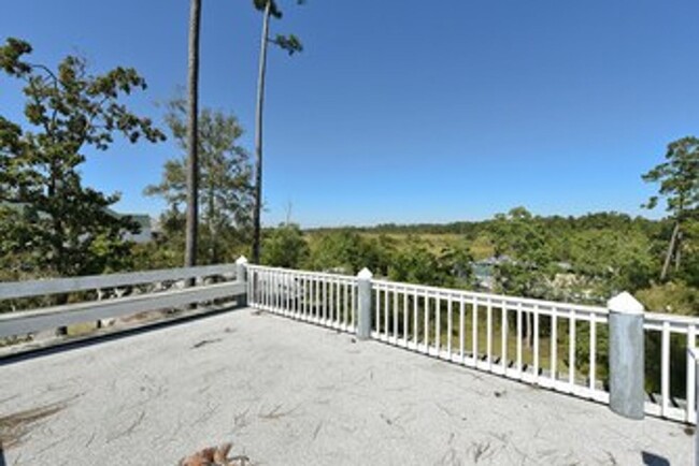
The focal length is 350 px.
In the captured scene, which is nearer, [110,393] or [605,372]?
[110,393]

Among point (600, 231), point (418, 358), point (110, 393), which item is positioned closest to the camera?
point (110, 393)

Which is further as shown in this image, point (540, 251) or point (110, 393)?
point (540, 251)

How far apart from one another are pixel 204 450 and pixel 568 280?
44.4 feet

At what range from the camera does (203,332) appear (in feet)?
16.9

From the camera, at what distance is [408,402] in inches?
118

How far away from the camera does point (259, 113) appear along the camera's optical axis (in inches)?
386

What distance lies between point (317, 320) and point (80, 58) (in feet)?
27.1

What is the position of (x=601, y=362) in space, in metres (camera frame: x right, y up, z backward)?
(6.27, -3.22, -8.70)

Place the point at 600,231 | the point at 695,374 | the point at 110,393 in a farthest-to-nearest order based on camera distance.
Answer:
the point at 600,231, the point at 110,393, the point at 695,374

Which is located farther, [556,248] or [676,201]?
[676,201]

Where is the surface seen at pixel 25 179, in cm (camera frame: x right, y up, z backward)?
(-690, 113, -744)

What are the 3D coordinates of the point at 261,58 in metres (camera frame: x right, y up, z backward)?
(-2.45, 4.89, -9.78)

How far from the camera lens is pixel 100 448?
2.33 meters

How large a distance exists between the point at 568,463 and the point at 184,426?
2.63m

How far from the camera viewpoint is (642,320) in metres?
2.71

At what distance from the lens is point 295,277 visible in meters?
5.91

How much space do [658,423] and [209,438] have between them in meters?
3.30

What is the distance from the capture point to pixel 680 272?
16.5 m

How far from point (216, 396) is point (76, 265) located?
7.56 meters

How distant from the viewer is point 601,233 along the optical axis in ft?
48.5

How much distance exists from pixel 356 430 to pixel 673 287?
15.7 meters

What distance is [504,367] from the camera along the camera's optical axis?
3537 mm
